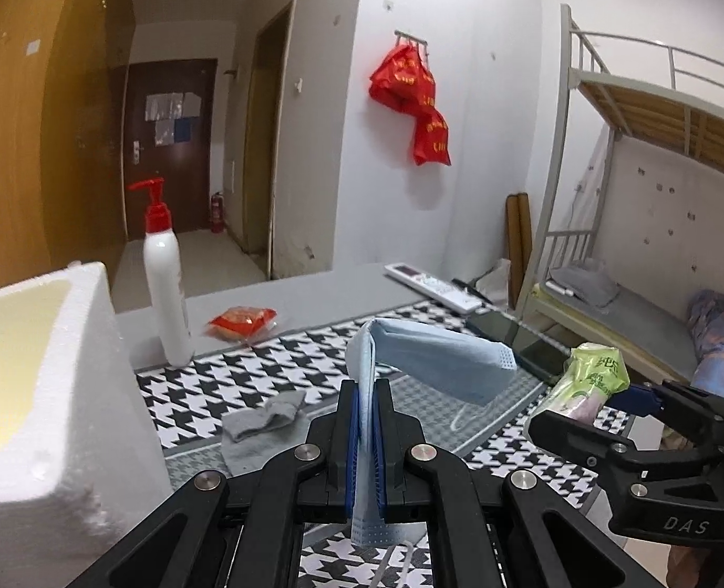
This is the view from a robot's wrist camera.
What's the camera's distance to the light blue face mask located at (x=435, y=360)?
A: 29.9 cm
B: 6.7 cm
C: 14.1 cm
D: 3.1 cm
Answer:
C
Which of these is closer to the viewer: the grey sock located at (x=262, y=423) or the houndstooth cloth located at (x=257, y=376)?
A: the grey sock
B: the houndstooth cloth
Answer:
A
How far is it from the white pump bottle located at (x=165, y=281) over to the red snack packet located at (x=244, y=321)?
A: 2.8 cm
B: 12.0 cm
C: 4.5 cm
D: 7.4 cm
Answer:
B
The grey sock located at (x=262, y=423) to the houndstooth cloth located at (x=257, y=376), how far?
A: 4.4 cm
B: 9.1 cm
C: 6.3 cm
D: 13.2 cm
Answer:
B
